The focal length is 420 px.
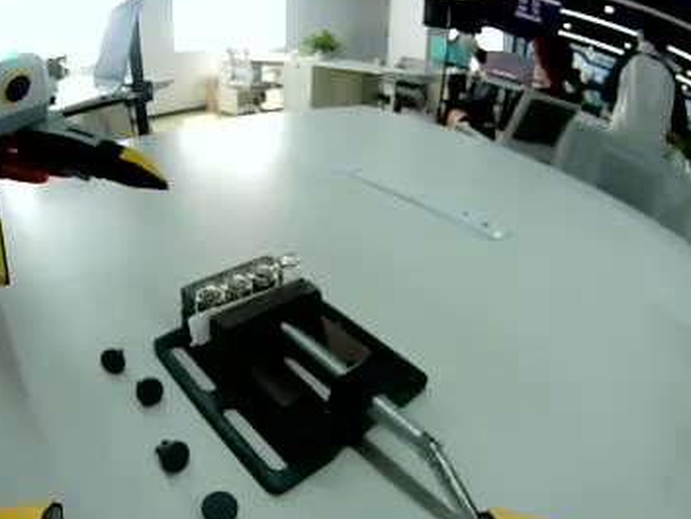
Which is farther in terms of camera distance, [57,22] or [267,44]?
[267,44]

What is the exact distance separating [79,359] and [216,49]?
5.204 metres

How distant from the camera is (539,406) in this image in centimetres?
28.1

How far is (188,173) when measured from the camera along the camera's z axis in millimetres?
616

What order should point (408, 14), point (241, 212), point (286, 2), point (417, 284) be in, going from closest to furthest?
1. point (417, 284)
2. point (241, 212)
3. point (286, 2)
4. point (408, 14)

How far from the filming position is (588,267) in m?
0.509

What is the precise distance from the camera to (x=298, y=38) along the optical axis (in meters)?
5.177

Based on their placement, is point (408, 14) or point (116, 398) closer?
point (116, 398)

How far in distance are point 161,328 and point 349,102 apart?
4.303 metres

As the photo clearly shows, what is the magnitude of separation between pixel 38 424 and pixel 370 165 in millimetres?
639

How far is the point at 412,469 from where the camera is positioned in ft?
0.736

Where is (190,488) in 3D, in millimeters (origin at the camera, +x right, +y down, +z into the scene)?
(-81, 124, 190)

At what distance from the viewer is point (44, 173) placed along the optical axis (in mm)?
264

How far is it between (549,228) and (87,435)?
2.112 ft

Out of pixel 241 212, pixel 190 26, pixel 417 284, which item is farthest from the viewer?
pixel 190 26

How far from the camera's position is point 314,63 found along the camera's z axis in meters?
3.745

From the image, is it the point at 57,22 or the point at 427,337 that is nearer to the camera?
the point at 427,337

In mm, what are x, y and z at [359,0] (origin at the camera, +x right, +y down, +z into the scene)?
(416, -3989, 5557)

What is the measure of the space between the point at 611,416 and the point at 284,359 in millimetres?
273

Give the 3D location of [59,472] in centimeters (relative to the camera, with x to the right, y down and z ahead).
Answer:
(-16.2, 12.2, 17.5)

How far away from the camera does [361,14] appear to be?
5.664 meters

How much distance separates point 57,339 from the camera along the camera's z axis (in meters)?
0.269

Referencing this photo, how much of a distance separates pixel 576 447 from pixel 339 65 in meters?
3.970
